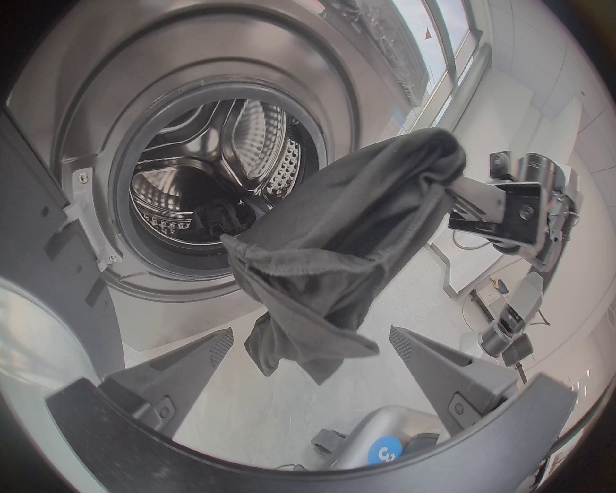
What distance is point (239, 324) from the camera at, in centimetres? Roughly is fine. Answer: Estimated at 49 centimetres.
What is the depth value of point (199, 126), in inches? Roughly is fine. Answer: Approximately 11 inches.
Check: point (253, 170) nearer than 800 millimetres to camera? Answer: Yes.
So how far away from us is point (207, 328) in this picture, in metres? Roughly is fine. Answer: Its depth is about 0.42 metres.
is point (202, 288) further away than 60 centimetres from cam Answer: No.
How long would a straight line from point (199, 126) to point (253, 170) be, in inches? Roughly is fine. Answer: Looks like 9 inches.
